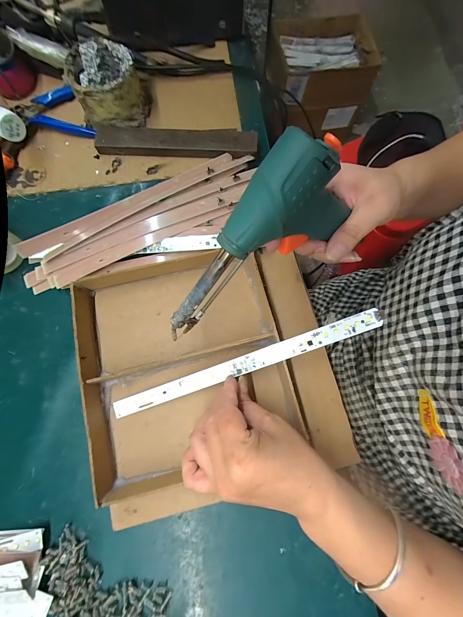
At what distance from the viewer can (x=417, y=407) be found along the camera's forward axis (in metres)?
0.219

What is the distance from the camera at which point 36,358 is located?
0.297 m

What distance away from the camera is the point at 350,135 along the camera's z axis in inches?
47.73

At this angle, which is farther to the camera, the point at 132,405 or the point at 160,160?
the point at 160,160

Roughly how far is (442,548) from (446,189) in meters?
0.340

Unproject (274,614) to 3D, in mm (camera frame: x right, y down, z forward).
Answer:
(40, 286, 242)

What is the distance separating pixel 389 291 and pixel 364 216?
3.43 inches

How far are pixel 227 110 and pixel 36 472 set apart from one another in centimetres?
50.1

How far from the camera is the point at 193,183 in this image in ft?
1.063

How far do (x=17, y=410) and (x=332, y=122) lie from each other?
4.352 feet

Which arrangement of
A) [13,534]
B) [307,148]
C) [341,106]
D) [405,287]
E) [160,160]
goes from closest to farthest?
[307,148] < [405,287] < [13,534] < [160,160] < [341,106]

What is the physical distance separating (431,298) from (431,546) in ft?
0.660

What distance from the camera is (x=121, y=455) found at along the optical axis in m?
0.272

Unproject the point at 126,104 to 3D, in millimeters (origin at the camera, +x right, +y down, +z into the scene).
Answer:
(-130, -255, 323)

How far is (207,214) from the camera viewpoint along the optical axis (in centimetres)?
31.7

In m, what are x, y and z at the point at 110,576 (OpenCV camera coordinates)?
(-0.118, 0.261, 0.252)

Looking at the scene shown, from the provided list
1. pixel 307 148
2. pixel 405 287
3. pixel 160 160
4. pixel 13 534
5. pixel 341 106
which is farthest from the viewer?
pixel 341 106

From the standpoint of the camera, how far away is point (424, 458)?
22.3cm

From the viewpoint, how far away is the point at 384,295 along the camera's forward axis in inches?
10.19

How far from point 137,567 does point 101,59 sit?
54.8cm

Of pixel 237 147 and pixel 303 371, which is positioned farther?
pixel 237 147

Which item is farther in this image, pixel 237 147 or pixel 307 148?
pixel 237 147

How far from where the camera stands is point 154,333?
29.8 cm
